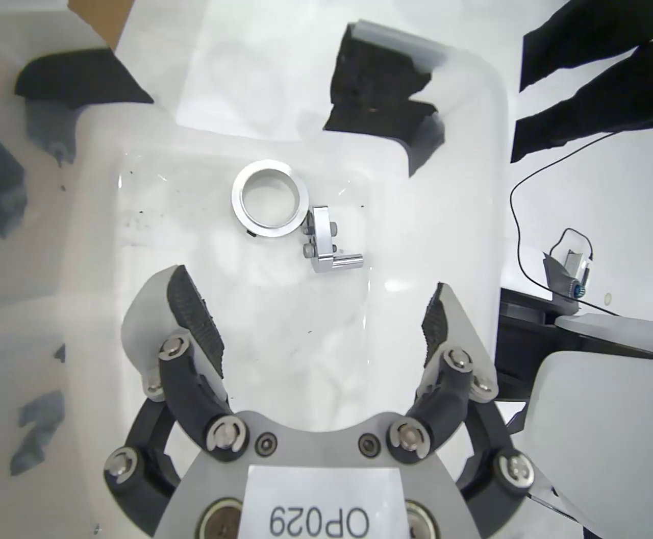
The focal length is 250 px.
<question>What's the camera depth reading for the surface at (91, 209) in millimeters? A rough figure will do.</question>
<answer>roughly 141 mm</answer>
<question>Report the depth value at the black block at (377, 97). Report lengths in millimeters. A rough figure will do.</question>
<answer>roughly 105 mm</answer>
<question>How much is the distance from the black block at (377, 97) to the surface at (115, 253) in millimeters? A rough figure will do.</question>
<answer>roughly 170 mm</answer>
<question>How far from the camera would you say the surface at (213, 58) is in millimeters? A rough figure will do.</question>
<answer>roughly 153 mm</answer>
